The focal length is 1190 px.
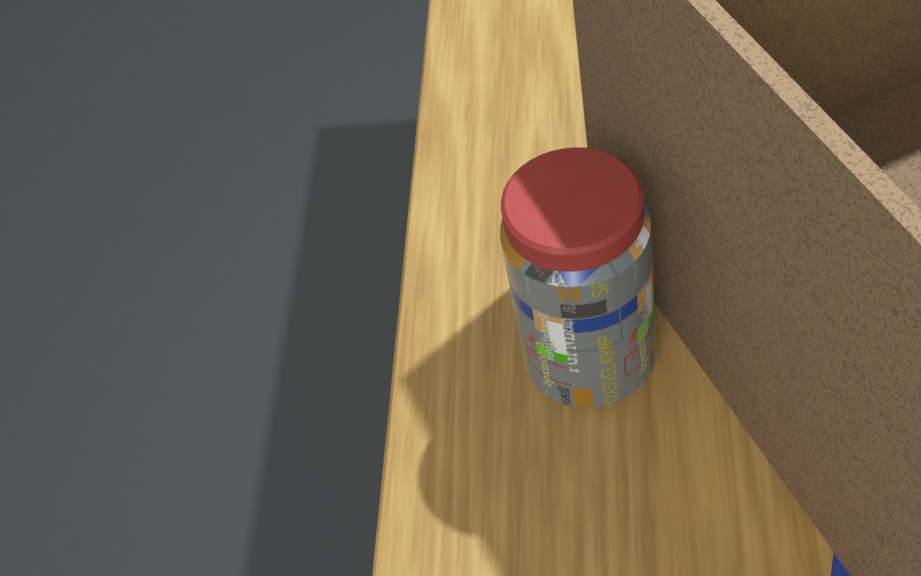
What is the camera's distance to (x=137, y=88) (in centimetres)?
197.7

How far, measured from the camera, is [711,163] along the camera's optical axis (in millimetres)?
463

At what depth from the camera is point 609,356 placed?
1.778ft

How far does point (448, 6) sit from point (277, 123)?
1128 mm

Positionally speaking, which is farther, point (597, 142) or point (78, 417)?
point (78, 417)

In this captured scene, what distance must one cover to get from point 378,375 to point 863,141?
97.6cm

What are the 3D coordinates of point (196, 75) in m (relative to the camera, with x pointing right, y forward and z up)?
(-0.437, 1.973, 0.350)

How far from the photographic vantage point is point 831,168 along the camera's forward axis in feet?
1.22

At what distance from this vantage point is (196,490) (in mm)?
1489

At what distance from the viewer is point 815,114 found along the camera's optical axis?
1.241ft

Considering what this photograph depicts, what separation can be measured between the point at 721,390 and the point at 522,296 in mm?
117

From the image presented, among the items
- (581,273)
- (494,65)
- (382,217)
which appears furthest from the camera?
(382,217)

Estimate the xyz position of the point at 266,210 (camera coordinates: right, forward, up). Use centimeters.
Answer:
(-28.6, 176.2, 11.4)

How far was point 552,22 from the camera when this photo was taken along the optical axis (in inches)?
29.79

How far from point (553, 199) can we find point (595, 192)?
0.70 inches

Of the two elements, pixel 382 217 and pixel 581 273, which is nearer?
pixel 581 273

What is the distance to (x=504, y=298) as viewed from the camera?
630 millimetres
